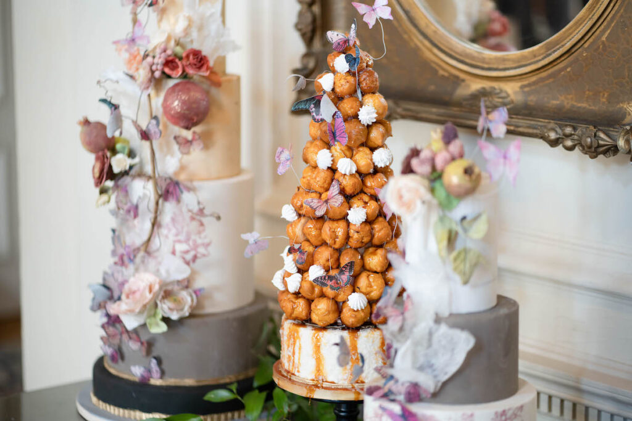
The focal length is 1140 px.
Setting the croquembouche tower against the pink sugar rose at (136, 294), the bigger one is the croquembouche tower.
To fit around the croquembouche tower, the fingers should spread 0.15 meters.
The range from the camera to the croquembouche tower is 1.54 meters.
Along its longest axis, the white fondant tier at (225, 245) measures 0.22 meters.
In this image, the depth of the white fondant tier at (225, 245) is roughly 1.84 meters.
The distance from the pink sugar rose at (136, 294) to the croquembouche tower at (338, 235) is 0.40 meters.
